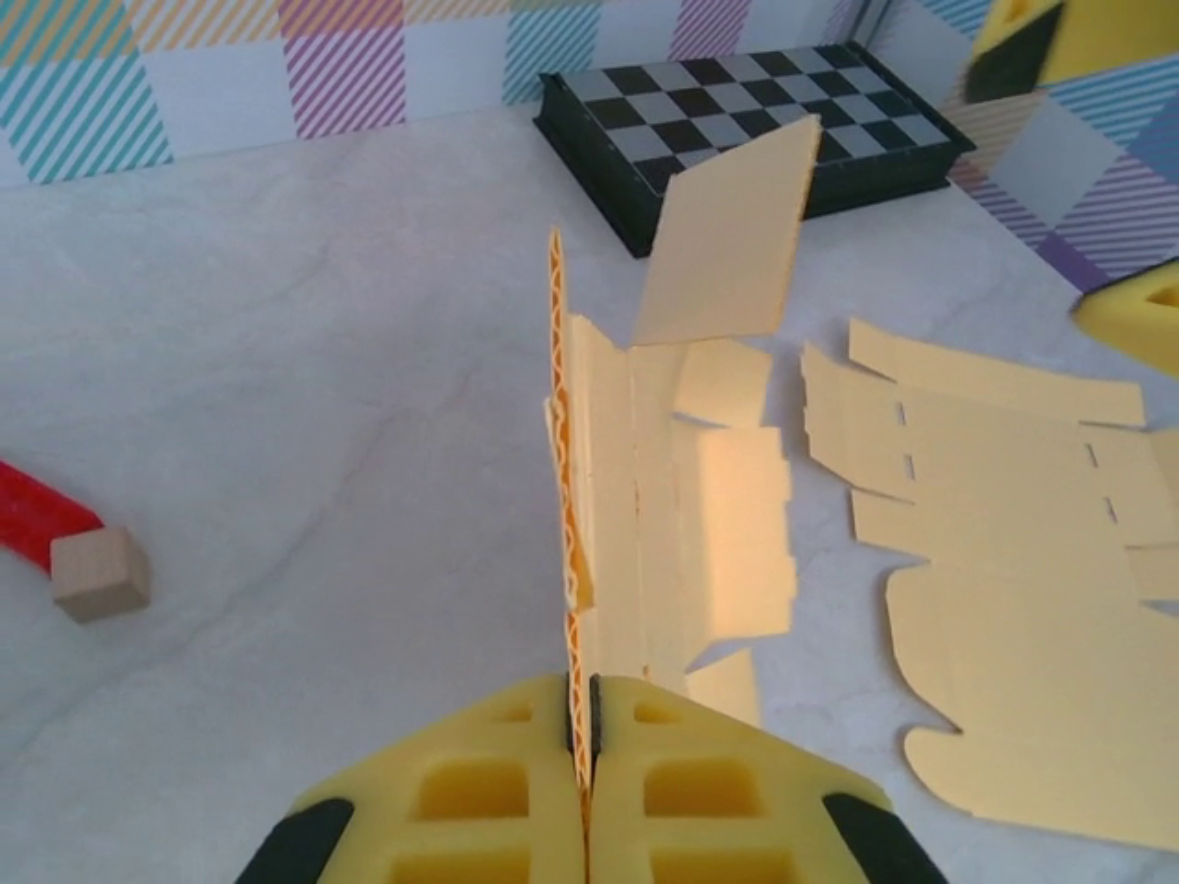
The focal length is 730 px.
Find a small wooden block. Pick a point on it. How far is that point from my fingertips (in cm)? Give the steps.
Where the fingertips would meet: at (585, 718), depth ≈ 9.3 cm
Small wooden block: at (100, 571), depth ≈ 31.6 cm
Ahead = object depth − fingertip depth = 31.6 − 9.3 = 22.3 cm
Right of the fingertips ≈ -21.2 cm
Down from the fingertips ≈ 2.1 cm
Total distance = √(ahead² + right² + down²) = √(22.3² + (-21.2)² + 2.1²) = 30.8 cm
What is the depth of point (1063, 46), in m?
0.169
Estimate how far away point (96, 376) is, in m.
0.403
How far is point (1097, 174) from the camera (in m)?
0.652
